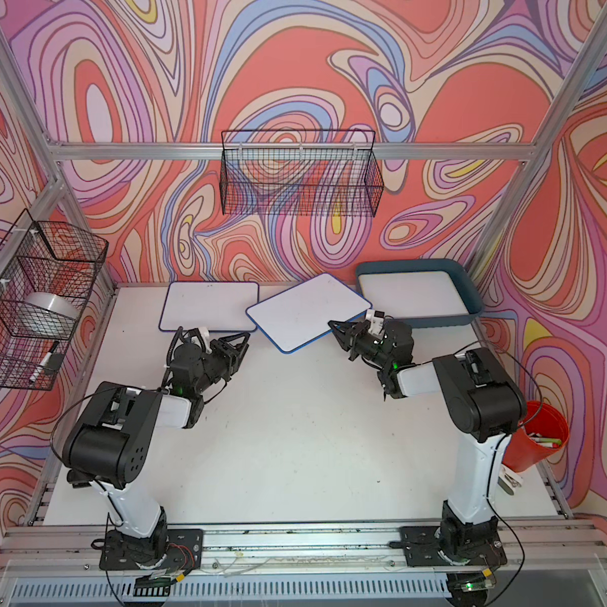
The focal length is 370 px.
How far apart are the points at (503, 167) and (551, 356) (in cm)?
49.4
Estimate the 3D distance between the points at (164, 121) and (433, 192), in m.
0.731
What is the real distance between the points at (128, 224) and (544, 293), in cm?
112.1
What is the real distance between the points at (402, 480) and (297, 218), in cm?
74.4
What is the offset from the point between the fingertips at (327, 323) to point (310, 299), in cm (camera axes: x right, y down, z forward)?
-3.3, -6.9, 9.5
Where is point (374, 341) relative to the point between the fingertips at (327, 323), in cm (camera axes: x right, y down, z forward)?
9.8, 4.1, -8.6
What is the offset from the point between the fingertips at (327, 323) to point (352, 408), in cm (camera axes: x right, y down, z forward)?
6.2, 22.0, -1.4
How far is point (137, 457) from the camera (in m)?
0.499
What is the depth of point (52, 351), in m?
0.751
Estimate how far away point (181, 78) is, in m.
0.813
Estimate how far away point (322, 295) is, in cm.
106.8
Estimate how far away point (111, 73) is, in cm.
80.2
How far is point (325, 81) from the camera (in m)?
0.819
